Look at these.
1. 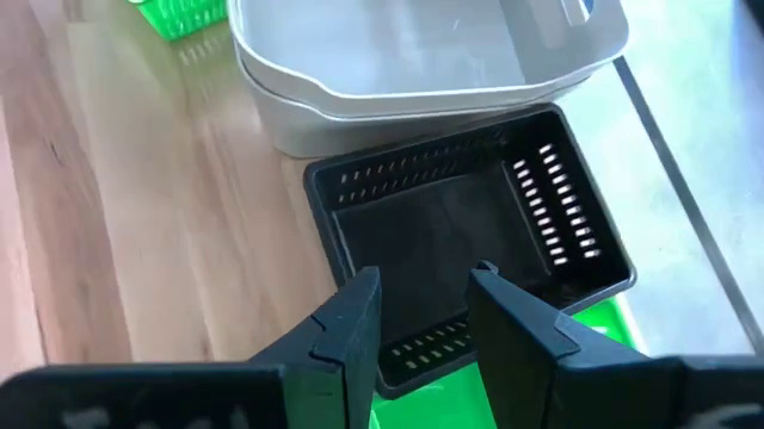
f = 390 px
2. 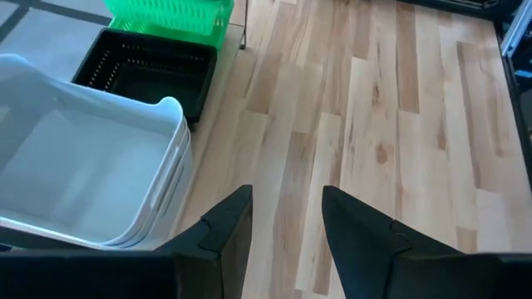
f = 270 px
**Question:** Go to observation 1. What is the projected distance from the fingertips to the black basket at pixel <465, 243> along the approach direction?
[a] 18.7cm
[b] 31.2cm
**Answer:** a

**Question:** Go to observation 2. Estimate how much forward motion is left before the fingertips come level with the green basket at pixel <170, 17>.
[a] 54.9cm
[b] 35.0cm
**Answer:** b

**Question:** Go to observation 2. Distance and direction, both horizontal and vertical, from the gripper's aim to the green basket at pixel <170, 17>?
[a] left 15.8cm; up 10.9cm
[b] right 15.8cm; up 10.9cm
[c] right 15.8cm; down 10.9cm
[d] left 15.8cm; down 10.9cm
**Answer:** a

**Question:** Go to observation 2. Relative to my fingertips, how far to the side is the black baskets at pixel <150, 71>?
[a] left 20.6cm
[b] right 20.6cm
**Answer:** a

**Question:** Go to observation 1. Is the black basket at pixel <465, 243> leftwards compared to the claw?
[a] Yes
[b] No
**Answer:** b

